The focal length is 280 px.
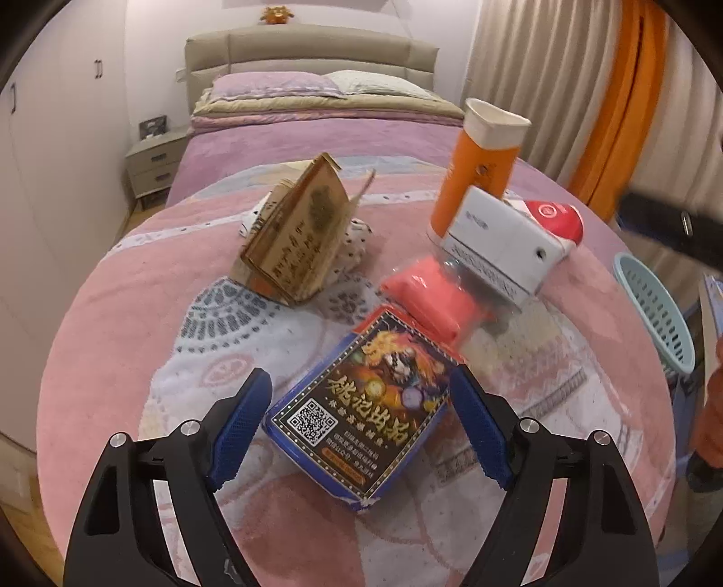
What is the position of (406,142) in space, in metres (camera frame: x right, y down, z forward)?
(0.185, -0.649, 1.021)

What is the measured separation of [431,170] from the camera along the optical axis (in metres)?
0.315

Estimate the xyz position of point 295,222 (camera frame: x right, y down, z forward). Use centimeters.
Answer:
(-3.4, -3.9, 13.5)

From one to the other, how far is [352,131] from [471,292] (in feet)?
3.795

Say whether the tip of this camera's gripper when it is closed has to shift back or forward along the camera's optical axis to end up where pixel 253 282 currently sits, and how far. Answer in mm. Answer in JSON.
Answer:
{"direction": "forward", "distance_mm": 25}

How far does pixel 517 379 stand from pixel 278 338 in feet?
0.475

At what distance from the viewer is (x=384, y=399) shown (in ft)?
0.377

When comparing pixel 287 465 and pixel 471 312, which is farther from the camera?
pixel 471 312

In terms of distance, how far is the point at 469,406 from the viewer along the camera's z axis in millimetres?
91

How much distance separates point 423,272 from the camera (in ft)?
0.539

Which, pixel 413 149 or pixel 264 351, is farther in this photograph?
pixel 413 149

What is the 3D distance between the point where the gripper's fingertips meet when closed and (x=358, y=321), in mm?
39

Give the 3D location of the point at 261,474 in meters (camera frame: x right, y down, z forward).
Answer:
(-0.046, 0.080, 0.103)

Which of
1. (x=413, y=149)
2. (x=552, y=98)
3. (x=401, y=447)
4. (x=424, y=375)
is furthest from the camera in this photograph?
(x=552, y=98)

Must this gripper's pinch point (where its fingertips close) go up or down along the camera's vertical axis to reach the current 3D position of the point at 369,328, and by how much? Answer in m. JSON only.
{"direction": "up", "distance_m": 0.020}

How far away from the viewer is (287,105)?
3.543 ft

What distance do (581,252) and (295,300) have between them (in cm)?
32.9

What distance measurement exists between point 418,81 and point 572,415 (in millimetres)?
2406

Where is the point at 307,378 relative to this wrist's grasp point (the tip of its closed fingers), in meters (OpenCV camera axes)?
(-0.024, 0.000, -0.014)

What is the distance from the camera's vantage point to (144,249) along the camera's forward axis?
170mm

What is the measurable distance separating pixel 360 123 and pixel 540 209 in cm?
122.1

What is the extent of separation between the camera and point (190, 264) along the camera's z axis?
0.166 meters

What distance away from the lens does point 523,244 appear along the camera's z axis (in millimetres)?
110

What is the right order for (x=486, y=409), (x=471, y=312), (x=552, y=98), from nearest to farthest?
1. (x=486, y=409)
2. (x=471, y=312)
3. (x=552, y=98)

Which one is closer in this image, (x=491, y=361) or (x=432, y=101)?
(x=491, y=361)

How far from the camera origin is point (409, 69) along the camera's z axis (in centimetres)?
161.2

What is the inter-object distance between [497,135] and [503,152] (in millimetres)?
15
